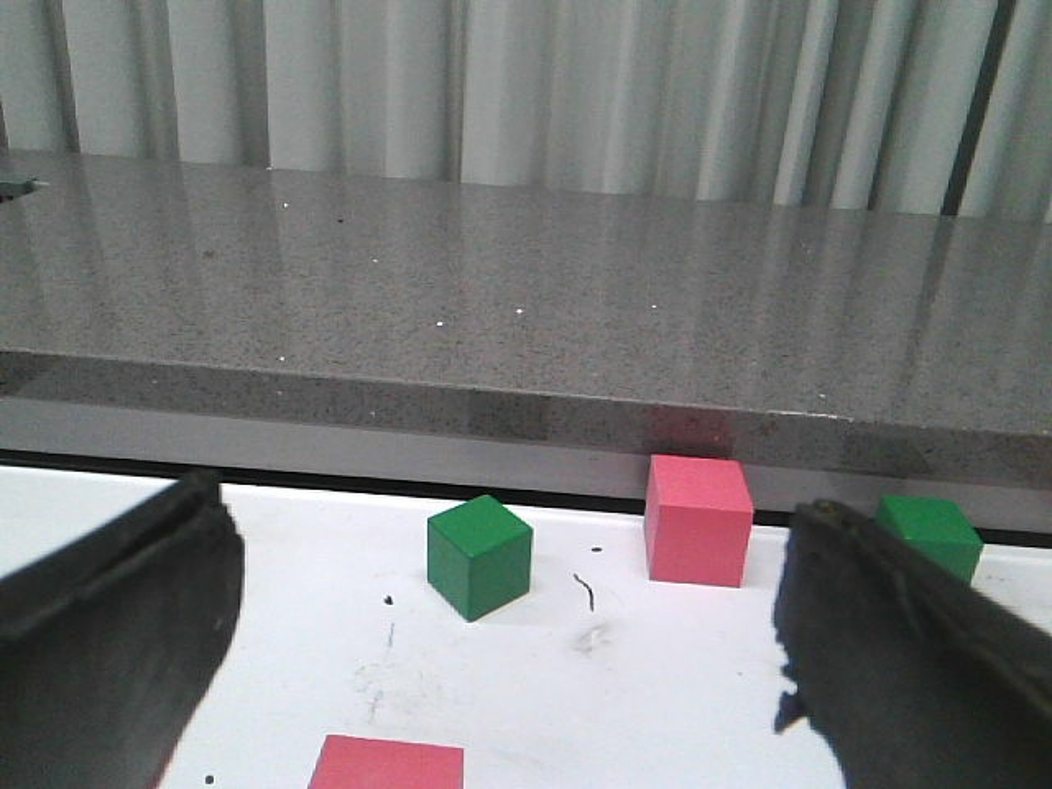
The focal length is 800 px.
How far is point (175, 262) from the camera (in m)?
0.767
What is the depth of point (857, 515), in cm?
9.1
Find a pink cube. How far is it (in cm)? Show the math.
Pixel: (699, 502)
Edges: (693, 583), (703, 458)
Apparent size = sqrt((703 - 693)^2 + (583 - 458)^2) = 125 px
Actual size ≈ 8.2 cm
Depth = focal length * actual size / apparent size = 800 * 8.2 / 125 = 52.5 cm
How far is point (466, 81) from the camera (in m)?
1.109
